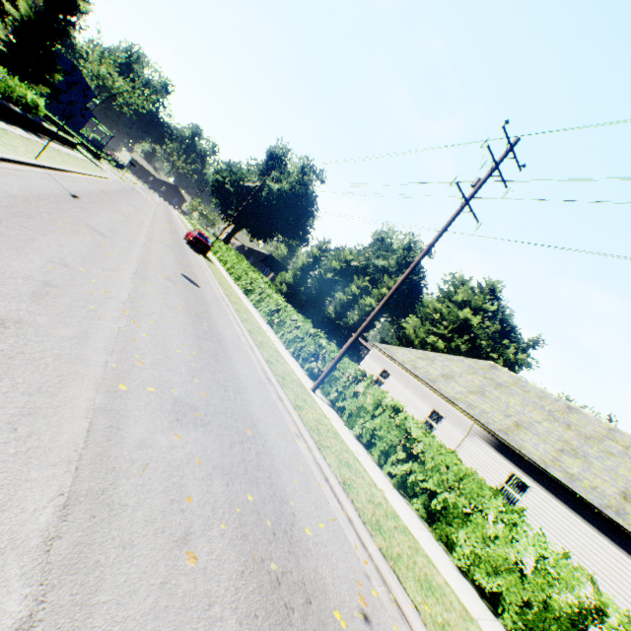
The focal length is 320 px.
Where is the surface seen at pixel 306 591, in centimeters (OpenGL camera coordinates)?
(-10, -296, -339)

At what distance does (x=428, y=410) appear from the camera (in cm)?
1905

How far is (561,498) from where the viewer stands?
42.9 ft

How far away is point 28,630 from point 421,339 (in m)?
52.9

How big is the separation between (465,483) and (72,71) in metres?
85.3

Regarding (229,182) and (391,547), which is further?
(229,182)

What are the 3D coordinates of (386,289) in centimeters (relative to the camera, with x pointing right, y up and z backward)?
(1240, 453, -5472)

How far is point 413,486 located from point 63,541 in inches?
317

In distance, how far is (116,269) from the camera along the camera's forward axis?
8188 mm

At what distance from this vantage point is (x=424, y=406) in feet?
63.5

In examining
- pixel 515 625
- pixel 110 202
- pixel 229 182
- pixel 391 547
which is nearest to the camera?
pixel 391 547

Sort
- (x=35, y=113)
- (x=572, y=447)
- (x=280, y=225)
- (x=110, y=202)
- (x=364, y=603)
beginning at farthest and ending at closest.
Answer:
(x=280, y=225) → (x=35, y=113) → (x=110, y=202) → (x=572, y=447) → (x=364, y=603)

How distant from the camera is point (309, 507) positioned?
488 centimetres

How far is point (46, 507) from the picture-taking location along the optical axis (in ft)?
7.65

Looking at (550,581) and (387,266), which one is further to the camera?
(387,266)

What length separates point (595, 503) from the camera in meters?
12.3

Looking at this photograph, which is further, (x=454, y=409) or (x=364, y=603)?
(x=454, y=409)

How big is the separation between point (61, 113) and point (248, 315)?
2489 inches

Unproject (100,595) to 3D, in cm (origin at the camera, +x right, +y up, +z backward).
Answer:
(-144, -187, -211)

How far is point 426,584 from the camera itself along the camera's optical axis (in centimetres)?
514

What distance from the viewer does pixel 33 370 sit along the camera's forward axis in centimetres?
336

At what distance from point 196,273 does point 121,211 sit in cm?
549

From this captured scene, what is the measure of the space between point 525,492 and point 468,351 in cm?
3991
